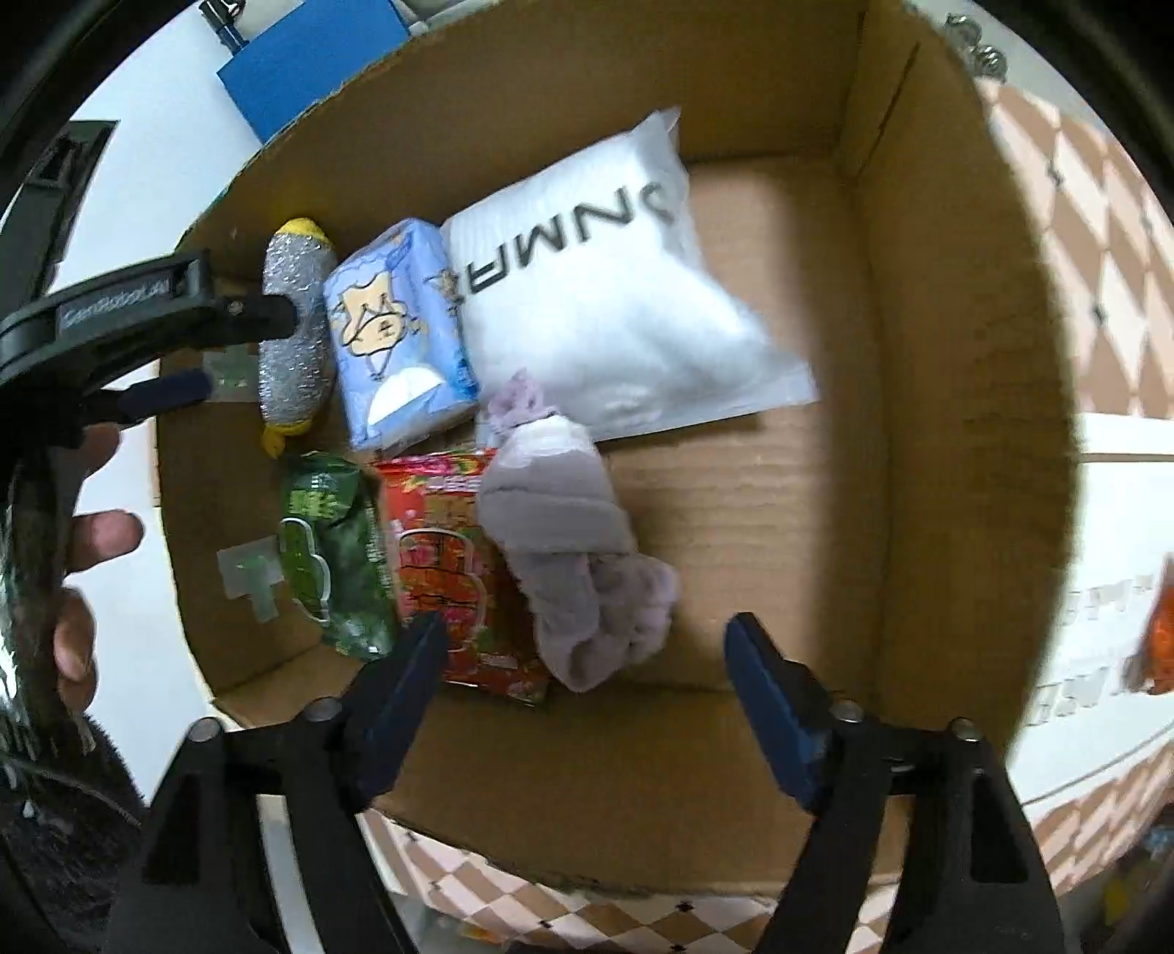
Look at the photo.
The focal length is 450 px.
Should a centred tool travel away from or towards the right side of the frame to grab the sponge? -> Away from
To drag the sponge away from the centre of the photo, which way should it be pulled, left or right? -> Left
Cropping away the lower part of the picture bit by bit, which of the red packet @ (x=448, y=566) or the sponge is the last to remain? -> The sponge
